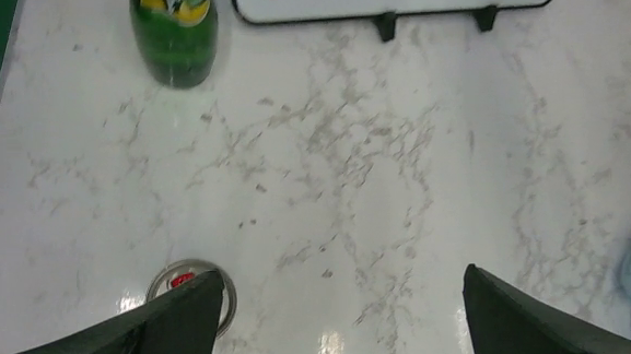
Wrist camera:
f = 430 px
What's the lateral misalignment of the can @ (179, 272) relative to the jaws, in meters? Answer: Just about 0.143 meters left.
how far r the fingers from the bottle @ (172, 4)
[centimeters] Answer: That's about 26.3 centimeters.
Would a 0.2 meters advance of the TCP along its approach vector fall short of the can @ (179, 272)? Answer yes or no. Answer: No.
